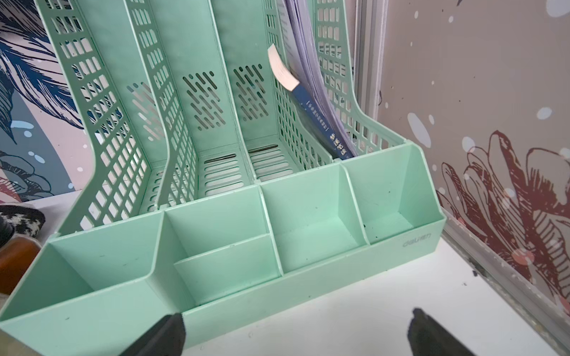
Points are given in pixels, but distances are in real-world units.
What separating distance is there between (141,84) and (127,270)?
0.28 m

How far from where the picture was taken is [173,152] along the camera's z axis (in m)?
0.29

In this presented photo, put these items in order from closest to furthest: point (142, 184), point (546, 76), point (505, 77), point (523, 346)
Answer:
point (523, 346), point (546, 76), point (505, 77), point (142, 184)

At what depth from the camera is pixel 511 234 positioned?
262 mm

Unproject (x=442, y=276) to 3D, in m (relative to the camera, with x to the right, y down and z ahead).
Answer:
(0.150, 0.088, 0.219)

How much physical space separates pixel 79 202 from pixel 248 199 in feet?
0.52

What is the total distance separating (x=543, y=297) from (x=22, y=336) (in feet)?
1.43

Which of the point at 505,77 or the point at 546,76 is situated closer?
the point at 546,76

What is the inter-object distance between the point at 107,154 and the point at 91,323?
7.98 inches

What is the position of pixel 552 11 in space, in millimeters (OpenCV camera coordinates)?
(228, -131, 202)

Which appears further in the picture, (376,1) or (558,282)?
(376,1)

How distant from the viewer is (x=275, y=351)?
0.600 ft

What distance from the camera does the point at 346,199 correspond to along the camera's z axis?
0.23 meters

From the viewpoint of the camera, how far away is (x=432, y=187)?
0.764ft

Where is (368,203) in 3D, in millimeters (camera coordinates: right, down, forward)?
(92, 26, 259)

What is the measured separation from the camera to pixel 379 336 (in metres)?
0.18

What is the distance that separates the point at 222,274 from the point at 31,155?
0.47m

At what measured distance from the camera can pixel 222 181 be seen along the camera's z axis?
0.39 meters

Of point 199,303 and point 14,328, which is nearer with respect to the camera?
point 14,328

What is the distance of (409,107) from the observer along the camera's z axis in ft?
1.25

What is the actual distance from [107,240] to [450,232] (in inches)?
15.56

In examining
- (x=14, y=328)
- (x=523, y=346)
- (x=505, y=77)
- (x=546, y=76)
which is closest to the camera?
(x=14, y=328)

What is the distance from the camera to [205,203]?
207 mm
